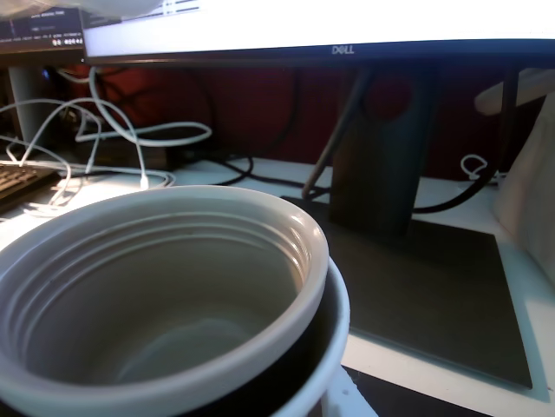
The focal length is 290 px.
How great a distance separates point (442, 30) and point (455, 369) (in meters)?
0.169

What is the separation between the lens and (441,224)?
0.922ft

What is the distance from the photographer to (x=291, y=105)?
466 mm

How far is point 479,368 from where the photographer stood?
14.7cm

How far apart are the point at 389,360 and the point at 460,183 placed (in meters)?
0.326

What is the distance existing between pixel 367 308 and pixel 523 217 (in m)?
0.176

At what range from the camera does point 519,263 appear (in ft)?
0.761

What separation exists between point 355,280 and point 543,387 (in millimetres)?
111

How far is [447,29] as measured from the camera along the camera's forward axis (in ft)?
0.446

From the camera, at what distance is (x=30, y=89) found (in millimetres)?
491

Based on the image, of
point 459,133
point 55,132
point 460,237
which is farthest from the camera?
point 55,132

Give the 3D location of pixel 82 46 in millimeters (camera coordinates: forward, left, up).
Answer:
(283, 195, 170)

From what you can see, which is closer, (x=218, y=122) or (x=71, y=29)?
(x=71, y=29)

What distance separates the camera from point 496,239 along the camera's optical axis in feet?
0.867

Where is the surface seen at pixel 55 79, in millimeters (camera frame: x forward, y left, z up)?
(556, 438, 270)

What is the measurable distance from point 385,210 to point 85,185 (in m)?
0.383

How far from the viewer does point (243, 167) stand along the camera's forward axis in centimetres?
47.3

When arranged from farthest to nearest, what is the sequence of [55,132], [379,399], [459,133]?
1. [55,132]
2. [459,133]
3. [379,399]

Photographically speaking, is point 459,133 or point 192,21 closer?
point 192,21

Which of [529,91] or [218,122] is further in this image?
[218,122]

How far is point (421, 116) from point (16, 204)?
0.430 m

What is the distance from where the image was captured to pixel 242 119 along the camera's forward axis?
1.665ft

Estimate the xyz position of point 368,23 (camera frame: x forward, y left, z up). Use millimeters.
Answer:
(153, -46, 103)
